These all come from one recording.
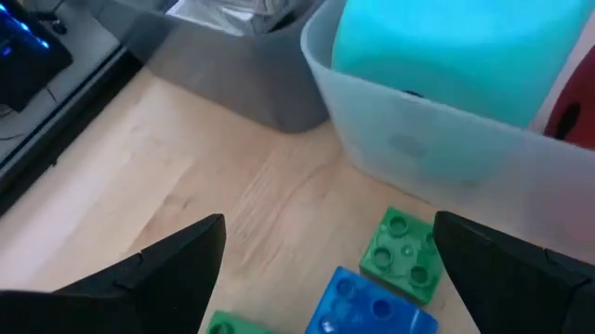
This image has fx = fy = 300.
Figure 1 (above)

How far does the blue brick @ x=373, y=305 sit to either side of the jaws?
right 2.0cm
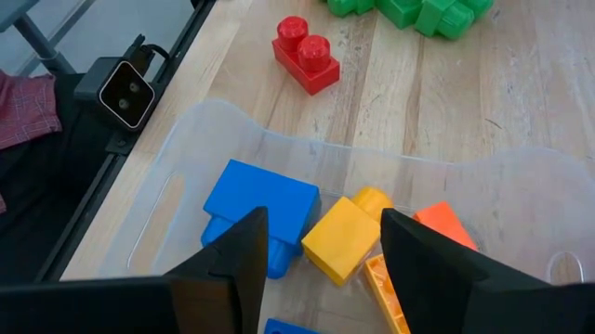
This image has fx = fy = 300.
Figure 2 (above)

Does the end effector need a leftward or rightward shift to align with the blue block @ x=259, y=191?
left
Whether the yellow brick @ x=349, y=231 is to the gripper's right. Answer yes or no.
yes
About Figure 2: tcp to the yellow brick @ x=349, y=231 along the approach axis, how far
5.0cm
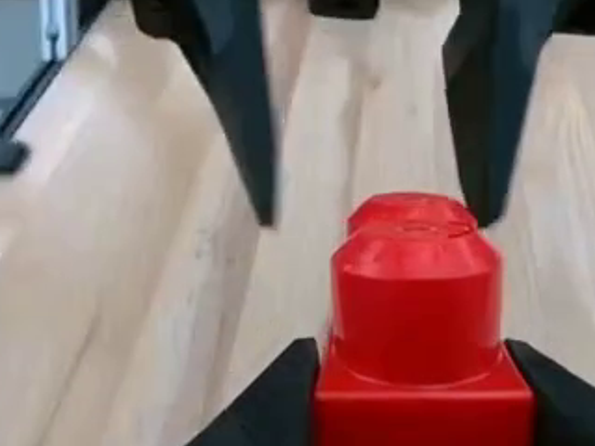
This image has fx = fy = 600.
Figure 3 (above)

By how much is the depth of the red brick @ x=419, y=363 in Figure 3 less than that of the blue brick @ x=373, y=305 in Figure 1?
4.0cm
